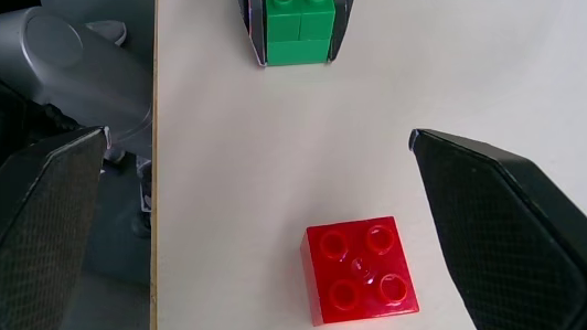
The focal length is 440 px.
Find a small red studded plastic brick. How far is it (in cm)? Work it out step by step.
Pixel: (358, 279)
Opposite edges: (352, 222), (365, 318)
Apparent size = sqrt((365 - 352)**2 + (318 - 222)**2) = 97 px
Real size ~ 3.0 cm
Distance from the camera = focal length * real size / apparent size = 440 * 3.0 / 97 = 13.6 cm
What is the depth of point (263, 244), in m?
0.185
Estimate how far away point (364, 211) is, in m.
0.184
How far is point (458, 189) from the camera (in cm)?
8.3
